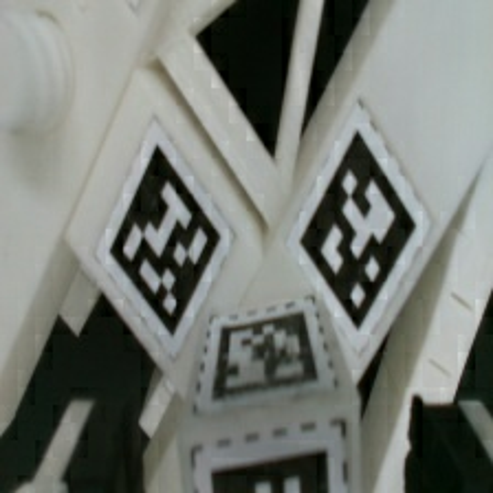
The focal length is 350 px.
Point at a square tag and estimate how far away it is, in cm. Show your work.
Pixel: (267, 353)
Endpoints: (202, 365), (324, 342)
Size in pixels = √((324 − 202)² + (365 − 342)²) = 124 px
Real size ≈ 2.4 cm
Distance = focal length × real size / size in pixels = 350 × 2.4 / 124 = 6.8 cm
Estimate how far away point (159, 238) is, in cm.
8.5
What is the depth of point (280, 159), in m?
0.09
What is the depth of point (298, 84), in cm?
8.4
